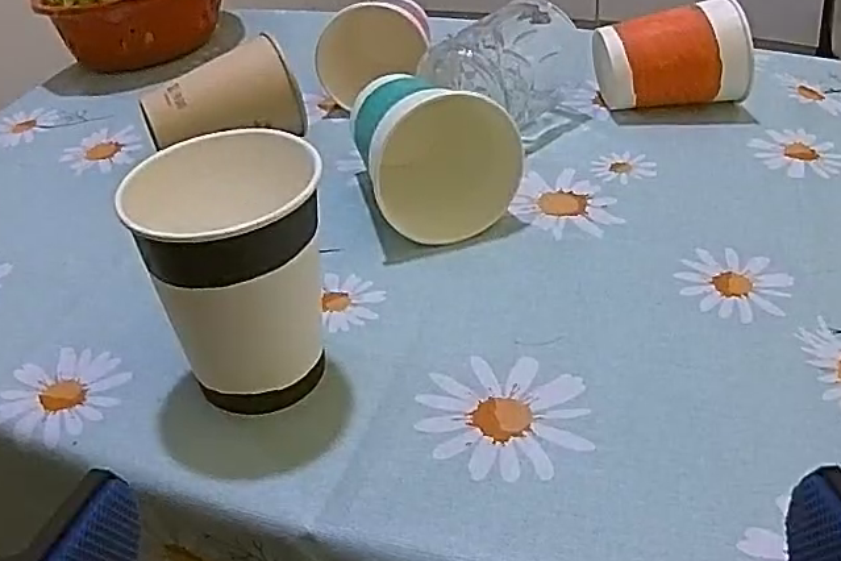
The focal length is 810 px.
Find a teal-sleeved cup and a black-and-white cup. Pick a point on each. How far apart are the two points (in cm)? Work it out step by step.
Teal-sleeved cup: at (441, 152), depth ≈ 37.1 cm
Black-and-white cup: at (207, 270), depth ≈ 25.6 cm
Difference in the image plane ≈ 9.1 cm
Depth difference = 37.1 − 25.6 = 11.5 cm
Distance = √(difference in the image plane² + depth difference²) = √(9.1² + 11.5²) = 14.7 cm
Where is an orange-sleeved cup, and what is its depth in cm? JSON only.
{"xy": [682, 57], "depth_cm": 47.3}
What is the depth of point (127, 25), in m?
0.573
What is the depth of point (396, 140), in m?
0.361
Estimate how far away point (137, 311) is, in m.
0.358
